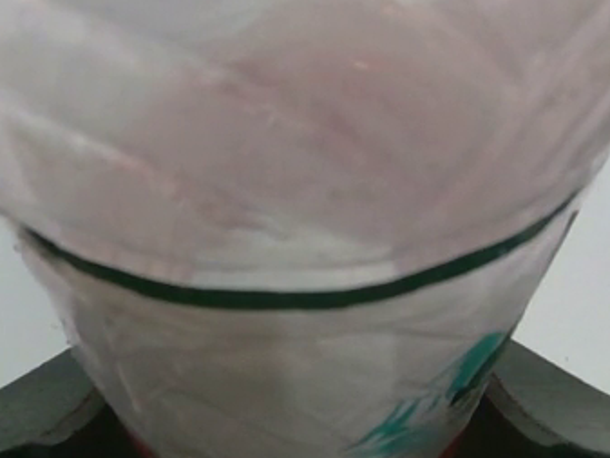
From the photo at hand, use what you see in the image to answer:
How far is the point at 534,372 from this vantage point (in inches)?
3.94

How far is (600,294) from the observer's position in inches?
10.94

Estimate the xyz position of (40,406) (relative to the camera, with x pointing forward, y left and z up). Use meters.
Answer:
(0.083, 0.031, -0.021)

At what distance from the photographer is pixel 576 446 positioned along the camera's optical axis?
0.065 metres

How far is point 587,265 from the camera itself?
0.909 ft

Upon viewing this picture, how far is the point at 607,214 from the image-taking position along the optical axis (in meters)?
0.272

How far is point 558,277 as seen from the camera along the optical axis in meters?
0.280

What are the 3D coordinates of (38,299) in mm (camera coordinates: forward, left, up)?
(331, 124, -33)

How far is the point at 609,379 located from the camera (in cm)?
28.4

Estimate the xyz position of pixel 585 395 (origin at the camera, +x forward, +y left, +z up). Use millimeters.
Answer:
(86, -34, -20)

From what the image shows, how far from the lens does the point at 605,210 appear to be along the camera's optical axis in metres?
0.272

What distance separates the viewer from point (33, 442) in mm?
72
